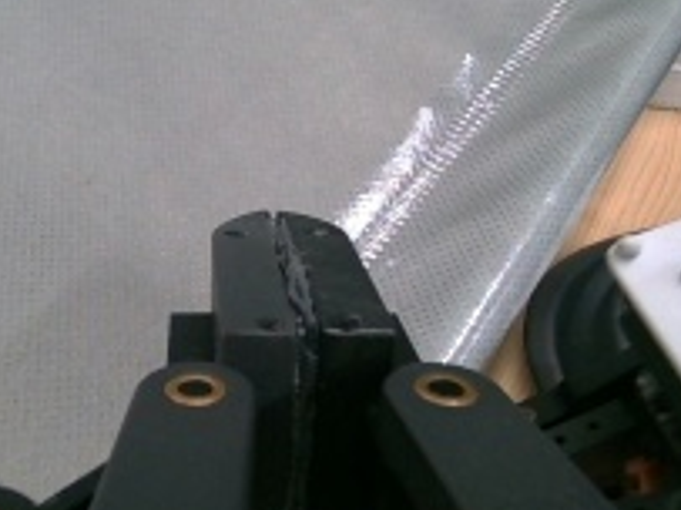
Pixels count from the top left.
**Give me the depth of the surface at (320, 437). Measure in centimetres.**
8.2 centimetres

**Taking depth into account, what's the distance between the surface at (75, 411) and the surface at (320, 437), in centimetres?**
3.4 centimetres

**Depth to the surface at (75, 411), please. Measure in centimetres.**
9.1 centimetres

**The surface at (196, 239): more than 30 centimetres from the lens or not?**
No

